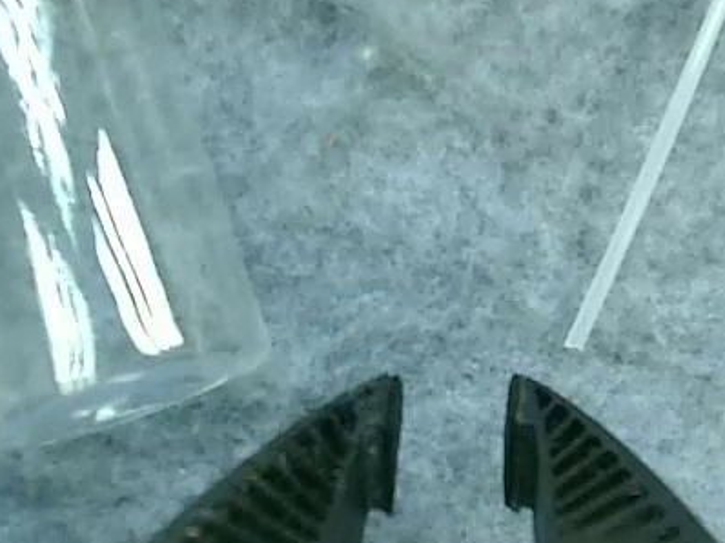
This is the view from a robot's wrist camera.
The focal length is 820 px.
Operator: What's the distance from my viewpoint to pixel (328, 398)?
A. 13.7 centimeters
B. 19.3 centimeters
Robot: A
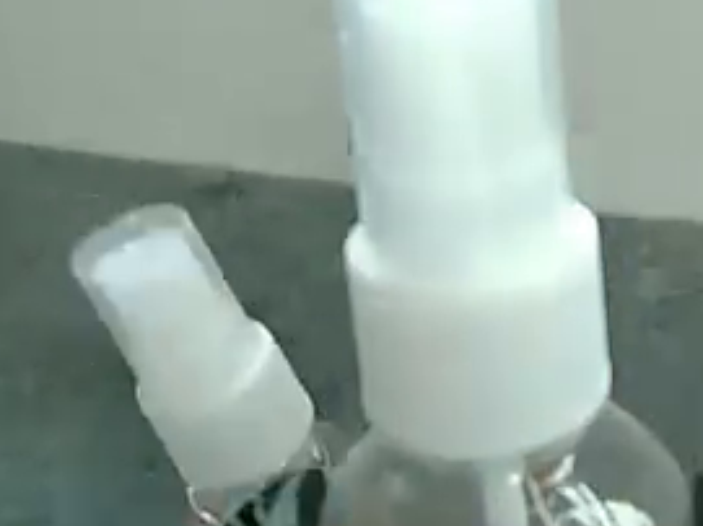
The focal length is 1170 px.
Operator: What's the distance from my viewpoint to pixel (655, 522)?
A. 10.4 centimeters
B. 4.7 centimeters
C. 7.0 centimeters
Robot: A
